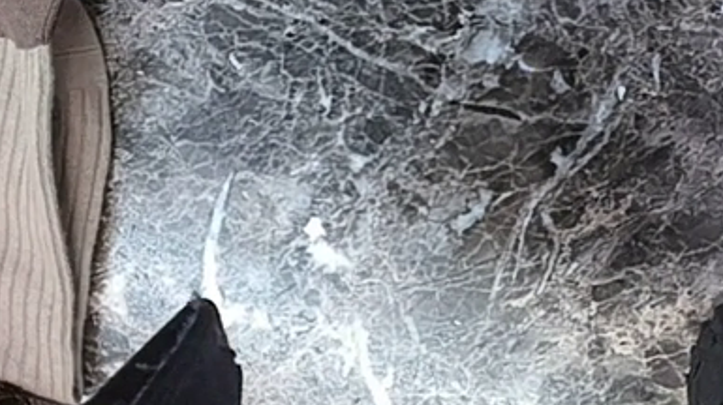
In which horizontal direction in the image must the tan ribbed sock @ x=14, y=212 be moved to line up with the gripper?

right

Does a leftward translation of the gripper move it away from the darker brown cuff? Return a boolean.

false

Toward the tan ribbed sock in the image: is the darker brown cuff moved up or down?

down

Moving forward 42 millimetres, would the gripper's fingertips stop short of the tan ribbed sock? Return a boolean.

true

